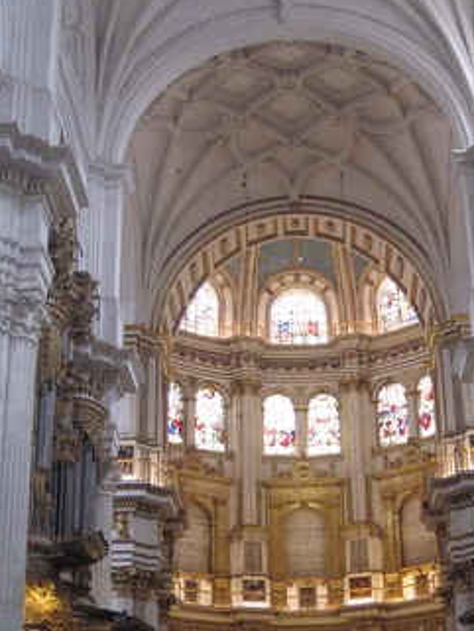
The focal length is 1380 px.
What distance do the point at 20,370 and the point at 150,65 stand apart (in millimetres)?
10896

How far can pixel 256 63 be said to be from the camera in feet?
104

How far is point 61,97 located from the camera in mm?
22323

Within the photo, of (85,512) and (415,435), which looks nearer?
(85,512)

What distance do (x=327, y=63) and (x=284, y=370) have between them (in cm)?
1144

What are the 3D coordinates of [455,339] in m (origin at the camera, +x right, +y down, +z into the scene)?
(5.03, 0.54, 31.72)

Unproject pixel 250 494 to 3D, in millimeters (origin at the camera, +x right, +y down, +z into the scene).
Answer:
(388, 5043, 38891)

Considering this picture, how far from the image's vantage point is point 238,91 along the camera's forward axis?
32.8 meters

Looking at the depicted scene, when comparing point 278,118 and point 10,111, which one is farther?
point 278,118

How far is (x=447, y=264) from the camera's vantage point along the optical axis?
108ft

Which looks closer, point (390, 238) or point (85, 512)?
point (85, 512)

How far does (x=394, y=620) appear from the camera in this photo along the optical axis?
120ft

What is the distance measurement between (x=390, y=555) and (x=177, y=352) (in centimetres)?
819

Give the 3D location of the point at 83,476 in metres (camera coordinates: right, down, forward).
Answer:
(-2.32, 2.44, 21.01)

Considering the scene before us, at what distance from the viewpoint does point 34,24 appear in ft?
61.4

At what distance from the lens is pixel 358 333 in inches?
1585

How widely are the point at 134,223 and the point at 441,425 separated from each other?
29.5ft

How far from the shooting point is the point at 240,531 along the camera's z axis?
38.3 m

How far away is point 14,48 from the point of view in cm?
1824

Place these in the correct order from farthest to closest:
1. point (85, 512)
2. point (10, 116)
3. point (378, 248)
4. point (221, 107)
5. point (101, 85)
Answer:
point (378, 248) → point (221, 107) → point (101, 85) → point (85, 512) → point (10, 116)

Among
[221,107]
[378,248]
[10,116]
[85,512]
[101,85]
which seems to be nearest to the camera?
[10,116]

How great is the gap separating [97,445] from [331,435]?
18.7m

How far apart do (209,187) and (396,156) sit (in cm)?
471
